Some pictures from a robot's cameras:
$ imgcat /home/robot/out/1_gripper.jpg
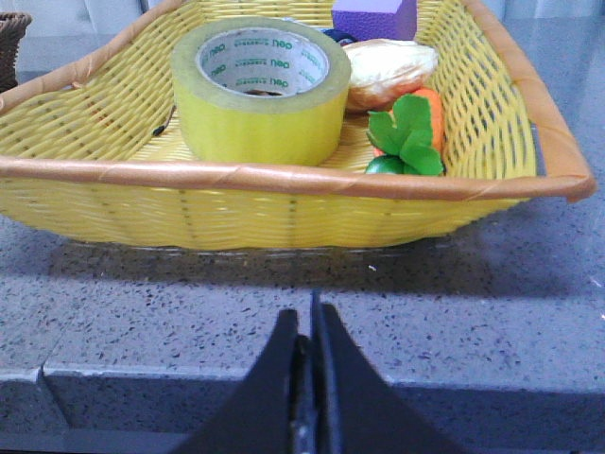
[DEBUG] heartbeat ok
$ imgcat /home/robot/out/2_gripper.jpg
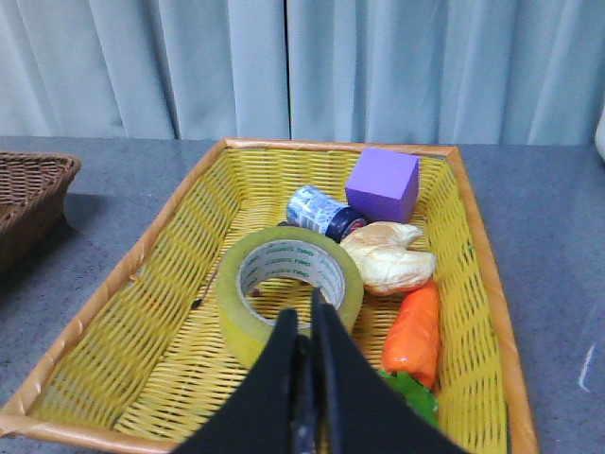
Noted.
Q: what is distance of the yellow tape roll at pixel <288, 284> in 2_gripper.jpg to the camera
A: The yellow tape roll at pixel <288, 284> in 2_gripper.jpg appears at a camera distance of 0.448 metres.
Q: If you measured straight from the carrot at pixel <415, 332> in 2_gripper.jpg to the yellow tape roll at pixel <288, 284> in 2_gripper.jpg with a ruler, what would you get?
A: Between the carrot at pixel <415, 332> in 2_gripper.jpg and the yellow tape roll at pixel <288, 284> in 2_gripper.jpg, the distance is 0.151 metres.
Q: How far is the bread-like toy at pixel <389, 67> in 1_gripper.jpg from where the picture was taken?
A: The bread-like toy at pixel <389, 67> in 1_gripper.jpg lies at roughly 0.320 metres from the camera.
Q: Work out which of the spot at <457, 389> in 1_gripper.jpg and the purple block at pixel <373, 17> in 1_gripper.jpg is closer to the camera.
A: Between the purple block at pixel <373, 17> in 1_gripper.jpg and the spot at <457, 389> in 1_gripper.jpg, the nearer to the camera turns out to be the spot at <457, 389> in 1_gripper.jpg.
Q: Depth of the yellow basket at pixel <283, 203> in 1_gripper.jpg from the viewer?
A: Seen from the camera, the yellow basket at pixel <283, 203> in 1_gripper.jpg lies at a depth of 0.200 metres.
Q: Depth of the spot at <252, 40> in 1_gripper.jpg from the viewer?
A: The spot at <252, 40> in 1_gripper.jpg is at a depth of 0.317 metres.
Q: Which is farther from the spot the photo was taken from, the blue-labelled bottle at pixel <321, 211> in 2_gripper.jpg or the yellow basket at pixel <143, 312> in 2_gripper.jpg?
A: Depth comparison of the blue-labelled bottle at pixel <321, 211> in 2_gripper.jpg and the yellow basket at pixel <143, 312> in 2_gripper.jpg: the farther is the blue-labelled bottle.
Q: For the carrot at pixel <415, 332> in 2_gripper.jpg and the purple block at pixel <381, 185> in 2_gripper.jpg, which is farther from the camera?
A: Looking at the carrot at pixel <415, 332> in 2_gripper.jpg and the purple block at pixel <381, 185> in 2_gripper.jpg, the one further back is the purple block.
